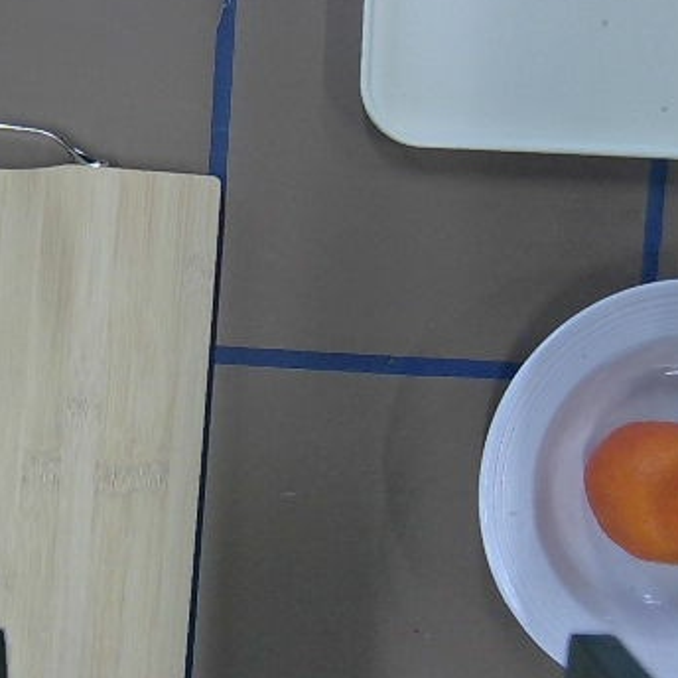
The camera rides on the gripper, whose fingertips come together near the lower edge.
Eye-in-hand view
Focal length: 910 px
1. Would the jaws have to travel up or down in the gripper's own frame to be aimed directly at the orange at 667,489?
It's down in the gripper's frame.
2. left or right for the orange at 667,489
It's right for the orange at 667,489.
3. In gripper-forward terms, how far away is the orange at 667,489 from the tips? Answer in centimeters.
Around 27.8 cm to go.
